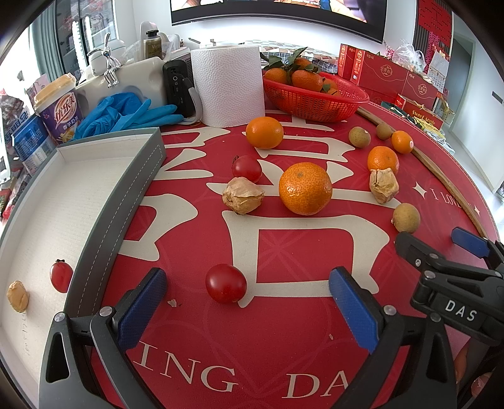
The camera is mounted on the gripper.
(1) Which way does the small tan fruit at (x=359, y=137) slide in the picture if it's pulled away from the paper towel roll, left or right? Answer in JSON.
Solution: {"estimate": "right"}
(2) Suppose this picture is shown in an ordinary, unmirrored preview. Does the small tan fruit at (x=359, y=137) appear on the right or left side of the paper towel roll? Answer in JSON.
Solution: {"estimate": "right"}
(3) If a horizontal line sweeps down the photo from its top edge, which would it touch first, the paper towel roll or the small tan fruit at (x=359, y=137)? Answer in JSON.
Solution: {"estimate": "the paper towel roll"}
